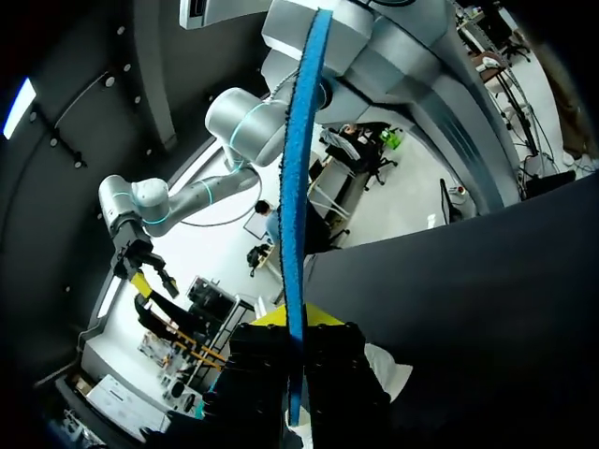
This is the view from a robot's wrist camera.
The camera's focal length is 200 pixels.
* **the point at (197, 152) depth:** 2.7 m
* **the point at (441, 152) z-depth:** 0.5 m
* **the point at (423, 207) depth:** 1.6 m
